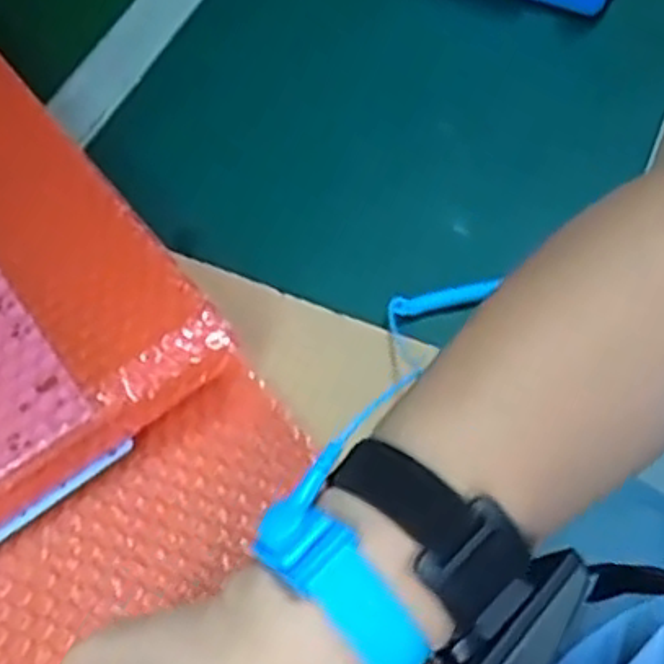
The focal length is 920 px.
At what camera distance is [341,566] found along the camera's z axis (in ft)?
0.92

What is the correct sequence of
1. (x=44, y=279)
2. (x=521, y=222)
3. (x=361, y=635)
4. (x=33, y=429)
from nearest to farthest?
1. (x=361, y=635)
2. (x=33, y=429)
3. (x=44, y=279)
4. (x=521, y=222)

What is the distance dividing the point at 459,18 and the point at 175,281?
0.30 m

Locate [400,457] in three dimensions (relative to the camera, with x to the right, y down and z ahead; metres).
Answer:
(0.023, 0.041, 0.300)

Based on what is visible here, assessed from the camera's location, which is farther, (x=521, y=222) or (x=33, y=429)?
(x=521, y=222)

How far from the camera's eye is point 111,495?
414mm

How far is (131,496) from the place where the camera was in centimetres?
41.3

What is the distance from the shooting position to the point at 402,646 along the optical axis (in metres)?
0.28

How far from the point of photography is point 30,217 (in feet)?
1.52

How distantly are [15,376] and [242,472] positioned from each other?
10.5 centimetres

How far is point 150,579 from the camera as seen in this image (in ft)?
1.29

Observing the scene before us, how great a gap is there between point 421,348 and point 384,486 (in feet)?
0.51

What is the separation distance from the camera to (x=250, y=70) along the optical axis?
708mm

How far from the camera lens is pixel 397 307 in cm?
45.0

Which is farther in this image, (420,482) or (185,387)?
(185,387)

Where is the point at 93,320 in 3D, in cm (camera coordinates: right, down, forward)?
(-10.3, -0.5, 41.4)

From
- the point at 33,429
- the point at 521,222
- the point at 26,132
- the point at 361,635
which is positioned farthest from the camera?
the point at 521,222

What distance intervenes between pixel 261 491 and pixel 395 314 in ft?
0.36

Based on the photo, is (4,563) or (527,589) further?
(4,563)

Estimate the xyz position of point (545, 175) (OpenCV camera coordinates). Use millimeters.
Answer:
(154, -112, 644)

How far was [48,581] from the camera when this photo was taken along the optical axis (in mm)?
395

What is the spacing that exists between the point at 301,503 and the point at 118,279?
6.79 inches

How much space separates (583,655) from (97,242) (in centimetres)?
38.9
